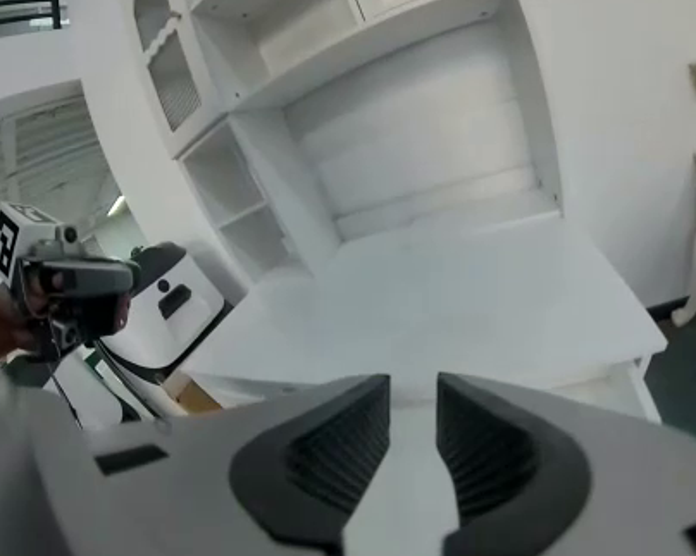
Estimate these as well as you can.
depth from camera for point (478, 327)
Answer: I'd say 13.3 inches.
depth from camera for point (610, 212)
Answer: I'd say 19.9 inches.
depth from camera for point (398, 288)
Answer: I'd say 20.5 inches.
